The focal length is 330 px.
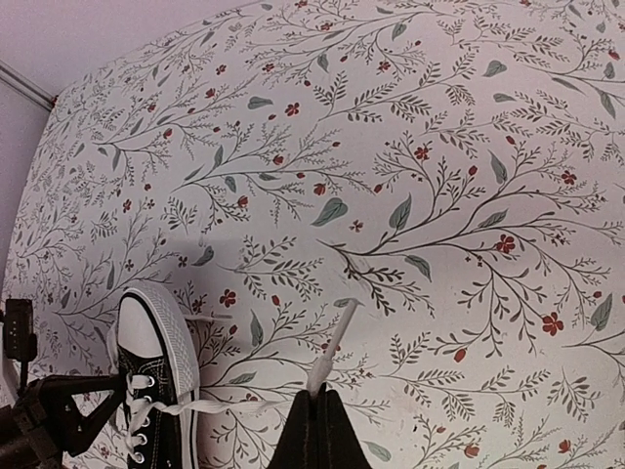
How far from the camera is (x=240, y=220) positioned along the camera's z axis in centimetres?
31.2

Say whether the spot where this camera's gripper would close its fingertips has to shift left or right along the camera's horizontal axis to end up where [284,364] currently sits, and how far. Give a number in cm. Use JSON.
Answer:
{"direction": "left", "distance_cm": 2.6}

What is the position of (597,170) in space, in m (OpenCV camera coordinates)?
(0.255, -0.056, 0.221)

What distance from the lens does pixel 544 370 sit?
19.8 centimetres

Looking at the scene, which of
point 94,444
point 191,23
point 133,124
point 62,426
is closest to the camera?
point 62,426

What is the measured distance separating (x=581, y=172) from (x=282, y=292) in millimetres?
289

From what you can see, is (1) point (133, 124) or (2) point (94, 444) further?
(1) point (133, 124)

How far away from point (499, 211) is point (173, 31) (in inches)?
21.97

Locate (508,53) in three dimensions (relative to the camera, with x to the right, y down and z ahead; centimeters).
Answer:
(20.6, -19.0, 27.7)

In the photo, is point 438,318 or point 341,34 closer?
point 438,318

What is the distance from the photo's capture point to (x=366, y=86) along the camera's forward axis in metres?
0.313

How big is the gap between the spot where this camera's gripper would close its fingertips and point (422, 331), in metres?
0.167

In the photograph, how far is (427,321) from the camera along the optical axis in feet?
0.780

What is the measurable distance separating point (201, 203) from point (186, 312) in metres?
0.112

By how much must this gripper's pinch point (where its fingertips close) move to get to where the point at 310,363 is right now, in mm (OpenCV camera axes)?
(-5, 54, 162)

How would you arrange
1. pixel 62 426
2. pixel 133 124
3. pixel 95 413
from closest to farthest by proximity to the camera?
pixel 62 426, pixel 95 413, pixel 133 124

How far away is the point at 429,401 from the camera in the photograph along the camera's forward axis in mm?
220

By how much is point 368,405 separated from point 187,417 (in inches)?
5.63

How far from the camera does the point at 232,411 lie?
0.261 meters

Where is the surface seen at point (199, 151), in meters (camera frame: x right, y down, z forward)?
(-0.129, -0.091, 0.355)

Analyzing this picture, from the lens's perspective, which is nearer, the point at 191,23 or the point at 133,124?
the point at 133,124

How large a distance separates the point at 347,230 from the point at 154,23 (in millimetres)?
491

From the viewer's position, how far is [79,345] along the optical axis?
340 millimetres

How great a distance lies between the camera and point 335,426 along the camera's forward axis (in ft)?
0.231

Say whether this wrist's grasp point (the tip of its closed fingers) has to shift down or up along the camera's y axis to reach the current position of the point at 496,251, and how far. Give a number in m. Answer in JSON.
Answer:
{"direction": "up", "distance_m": 0.037}

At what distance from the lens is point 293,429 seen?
0.070 meters

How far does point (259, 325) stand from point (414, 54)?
0.312 metres
